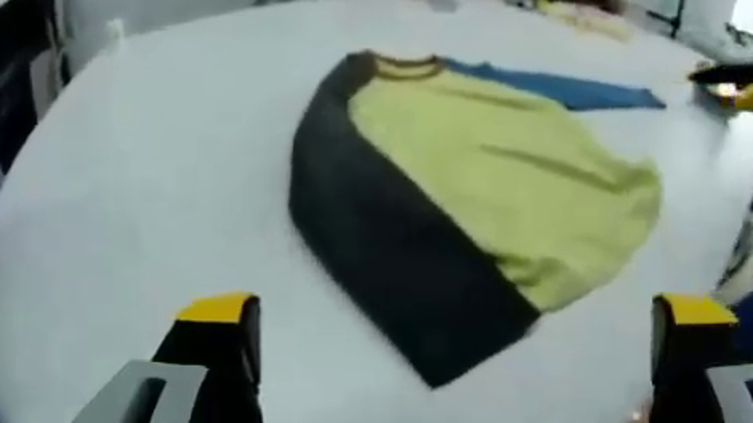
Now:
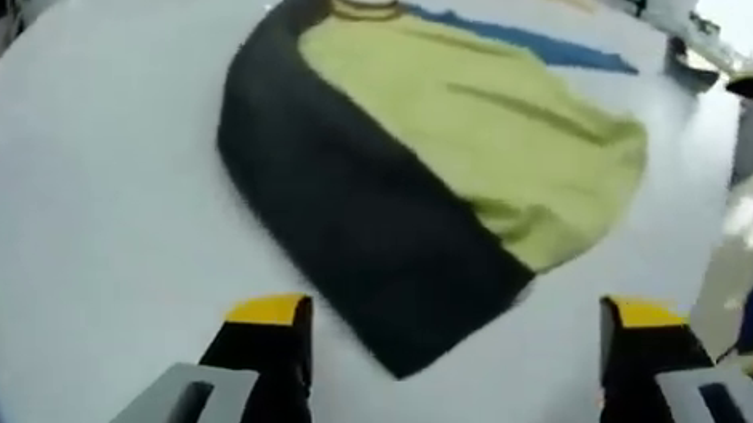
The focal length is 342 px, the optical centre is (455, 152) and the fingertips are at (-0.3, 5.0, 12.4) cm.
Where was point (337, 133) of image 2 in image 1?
[386, 198]
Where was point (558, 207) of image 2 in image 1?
[568, 258]
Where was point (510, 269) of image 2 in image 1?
[521, 309]
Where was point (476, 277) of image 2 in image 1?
[494, 315]
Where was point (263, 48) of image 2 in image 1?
[320, 121]
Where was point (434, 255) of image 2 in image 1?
[462, 298]
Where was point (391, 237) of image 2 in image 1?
[429, 284]
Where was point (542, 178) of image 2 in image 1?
[558, 231]
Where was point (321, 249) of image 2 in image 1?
[378, 296]
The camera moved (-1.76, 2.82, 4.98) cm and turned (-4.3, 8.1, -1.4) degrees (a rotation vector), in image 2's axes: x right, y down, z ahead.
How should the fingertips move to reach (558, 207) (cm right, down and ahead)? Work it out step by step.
Same point in image 1: (568, 258)
Lens distortion: too large to triangulate
Estimated depth ≈ 21.4 cm
Right of the camera ≈ 6.7 cm
Down from the camera ≈ 3.6 cm
Offset = (right, down, depth) - fingertips = (6.7, 3.6, 21.4) - (-0.3, 5.0, 12.4) = (7.0, -1.4, 9.0) cm
Between the fingers? no
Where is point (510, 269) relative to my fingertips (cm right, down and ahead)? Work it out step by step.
Same point in image 1: (521, 309)
Lens distortion: too large to triangulate
Estimated depth ≈ 16.9 cm
Right of the camera ≈ 2.8 cm
Down from the camera ≈ 6.1 cm
Offset = (right, down, depth) - fingertips = (2.8, 6.1, 16.9) - (-0.3, 5.0, 12.4) = (3.1, 1.1, 4.5) cm
Between the fingers? no
